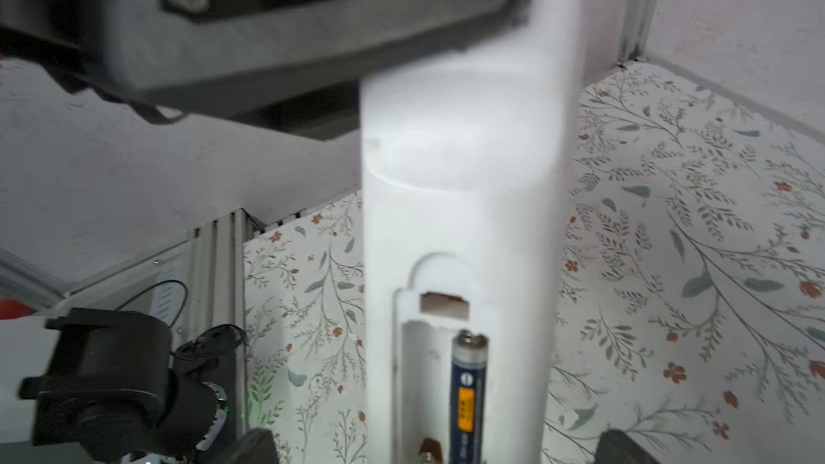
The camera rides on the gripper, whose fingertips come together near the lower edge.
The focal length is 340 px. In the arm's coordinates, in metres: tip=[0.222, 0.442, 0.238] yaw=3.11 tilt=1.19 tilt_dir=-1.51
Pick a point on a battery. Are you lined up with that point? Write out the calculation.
Battery: at (468, 351)
Where the gripper would land if lowered straight down: (433, 449)
Offset right in the image ≈ 0.015 m
Offset up in the image ≈ 0.011 m
Image right, in the arm's axes = (cos(yaw), sin(yaw)) = (cos(3.11), sin(3.11)) = (-1.000, 0.032)
Image up, in the arm's axes = (-sin(yaw), cos(yaw)) = (-0.032, -1.000)
Move = offset right * image right + offset up * image up = 0.015 * (-1.000, 0.032) + 0.011 * (-0.032, -1.000) = (-0.015, -0.011) m
Goal = tip + move = (0.222, 0.442) + (-0.015, -0.011) = (0.207, 0.431) m
Distance to move = sqrt((-0.015)^2 + (-0.011)^2) = 0.019 m
Lined up (within 0.02 m)? 0.019 < 0.02, so yes
